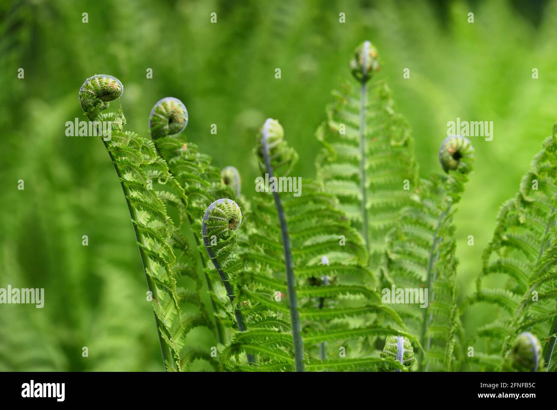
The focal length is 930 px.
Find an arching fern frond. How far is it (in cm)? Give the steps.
Location: (311, 273)
Edges: (266, 121), (328, 369)
Apparent span = sqrt((328 - 266)**2 + (369 - 121)**2) = 256 px
True span ~ 24.3 cm
Distance from the camera = focal length * true span / apparent span = 930 * 24.3 / 256 = 88.3 cm
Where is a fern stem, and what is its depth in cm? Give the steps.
Location: (288, 264)
Edges: (265, 127), (303, 370)
Apparent span = sqrt((303 - 265)**2 + (370 - 127)**2) = 246 px
True span ~ 22.7 cm
Distance from the camera = focal length * true span / apparent span = 930 * 22.7 / 246 = 85.8 cm
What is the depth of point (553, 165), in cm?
97.2
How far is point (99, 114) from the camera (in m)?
0.881
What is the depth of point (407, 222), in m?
1.160
